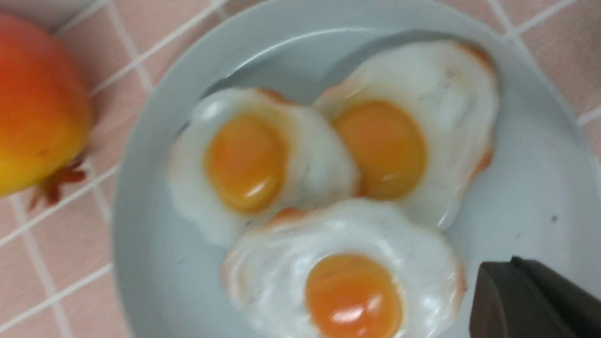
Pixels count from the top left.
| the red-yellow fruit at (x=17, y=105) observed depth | 21 centimeters |
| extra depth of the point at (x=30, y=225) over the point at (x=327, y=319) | 8 centimeters |
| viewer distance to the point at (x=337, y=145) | 19 centimeters |
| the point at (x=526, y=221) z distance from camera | 19 centimeters |
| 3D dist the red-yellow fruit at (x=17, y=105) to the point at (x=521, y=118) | 21 centimeters |
